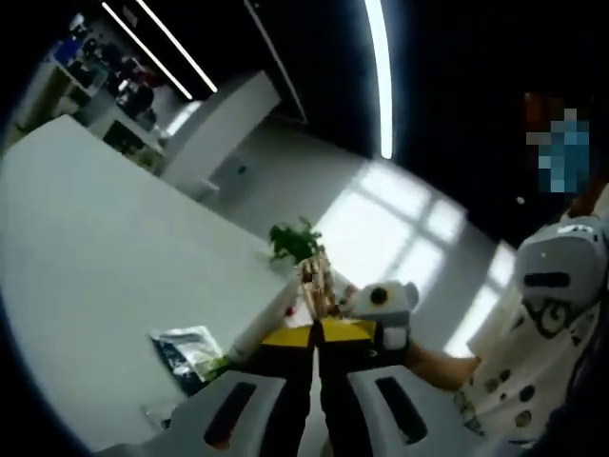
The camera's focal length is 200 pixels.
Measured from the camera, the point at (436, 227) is 2.347 meters away.
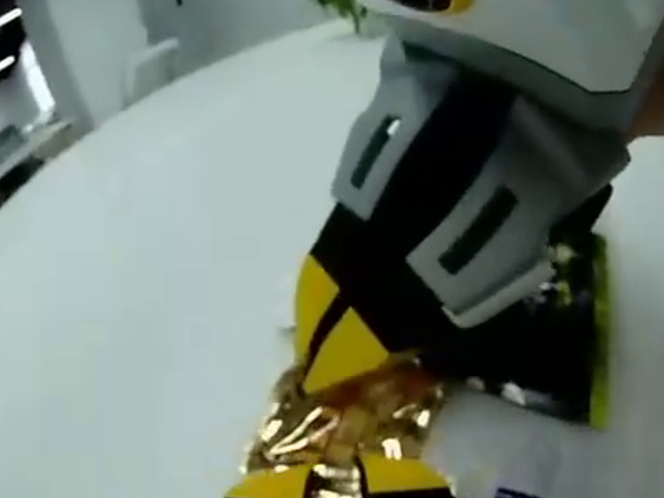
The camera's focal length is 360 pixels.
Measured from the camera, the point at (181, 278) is 0.214 meters away.
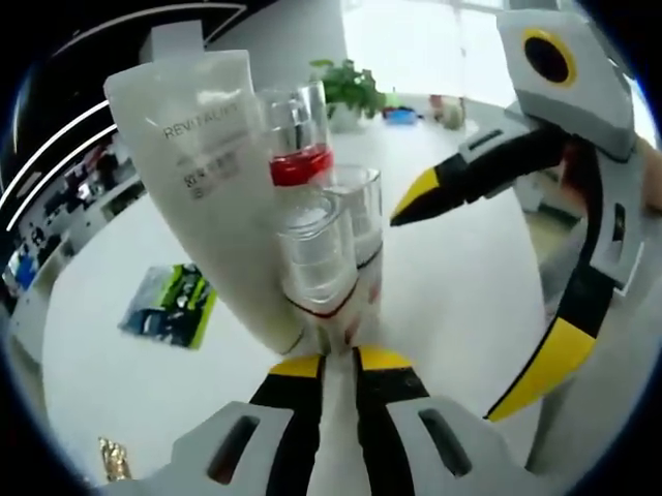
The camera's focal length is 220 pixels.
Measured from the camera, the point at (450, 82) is 1.428 meters away.
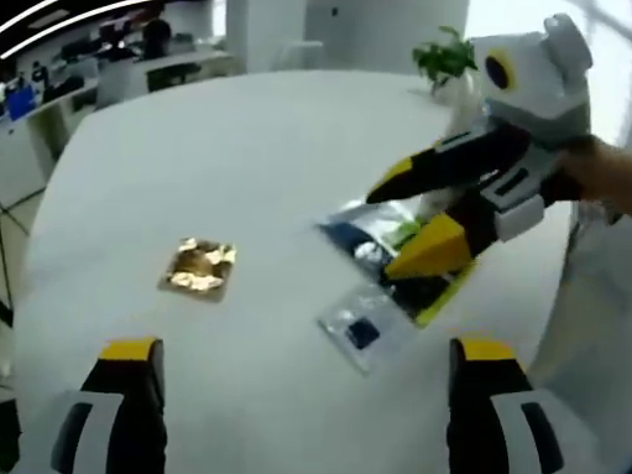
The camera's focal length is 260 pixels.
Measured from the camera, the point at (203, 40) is 3.392 meters away.
